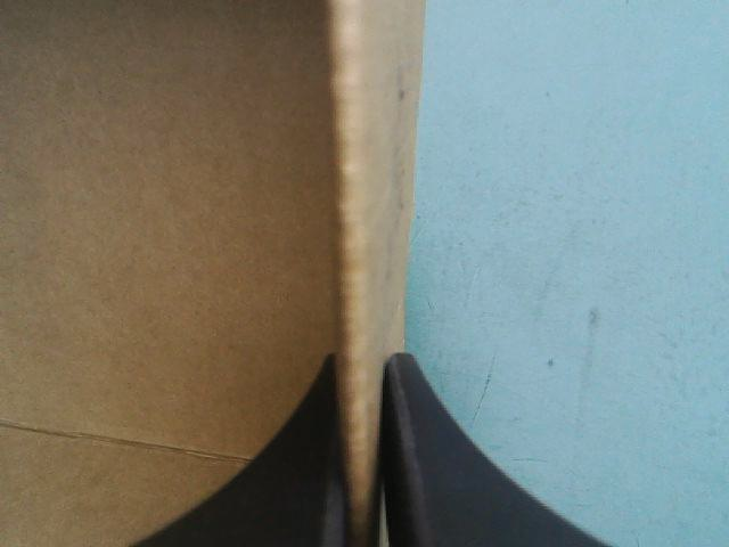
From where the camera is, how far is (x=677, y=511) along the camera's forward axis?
309mm

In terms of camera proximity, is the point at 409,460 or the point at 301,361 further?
the point at 301,361

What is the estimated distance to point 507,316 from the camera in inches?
13.32

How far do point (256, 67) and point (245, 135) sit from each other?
19mm

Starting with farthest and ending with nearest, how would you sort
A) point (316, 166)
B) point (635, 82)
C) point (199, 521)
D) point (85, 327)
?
point (635, 82) → point (85, 327) → point (316, 166) → point (199, 521)

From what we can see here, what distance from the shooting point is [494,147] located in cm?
36.3

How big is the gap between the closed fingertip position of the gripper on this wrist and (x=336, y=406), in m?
0.03

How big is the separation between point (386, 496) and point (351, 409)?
0.86 inches

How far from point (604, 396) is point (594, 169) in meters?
0.14

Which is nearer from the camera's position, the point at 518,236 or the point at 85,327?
the point at 85,327

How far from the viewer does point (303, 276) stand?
16.8 cm

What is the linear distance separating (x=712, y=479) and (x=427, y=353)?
168mm

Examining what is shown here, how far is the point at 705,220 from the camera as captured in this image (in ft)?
1.14

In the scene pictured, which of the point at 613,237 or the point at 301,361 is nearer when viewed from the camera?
the point at 301,361

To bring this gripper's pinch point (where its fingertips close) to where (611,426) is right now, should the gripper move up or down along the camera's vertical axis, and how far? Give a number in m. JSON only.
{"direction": "down", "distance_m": 0.070}

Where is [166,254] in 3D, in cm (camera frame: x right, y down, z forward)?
(-6.0, 0.2, 17.3)

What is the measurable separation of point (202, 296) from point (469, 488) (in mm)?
121

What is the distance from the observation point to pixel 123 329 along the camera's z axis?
0.597 ft

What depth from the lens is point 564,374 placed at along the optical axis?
0.33 m

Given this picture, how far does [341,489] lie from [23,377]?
16.8 cm

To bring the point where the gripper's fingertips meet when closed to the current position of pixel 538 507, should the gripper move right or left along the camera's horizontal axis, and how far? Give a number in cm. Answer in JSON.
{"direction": "right", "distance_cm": 2.0}

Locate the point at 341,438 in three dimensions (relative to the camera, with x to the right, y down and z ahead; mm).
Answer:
(-3, 29, 86)

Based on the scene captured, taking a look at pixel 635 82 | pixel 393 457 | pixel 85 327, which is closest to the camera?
pixel 393 457

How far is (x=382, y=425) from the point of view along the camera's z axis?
0.347 feet

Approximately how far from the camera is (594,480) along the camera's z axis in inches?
12.39

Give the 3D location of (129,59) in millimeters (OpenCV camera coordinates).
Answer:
(-65, -52, 159)

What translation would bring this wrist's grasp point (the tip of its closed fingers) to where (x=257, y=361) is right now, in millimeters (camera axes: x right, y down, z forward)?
(-34, 4, 56)
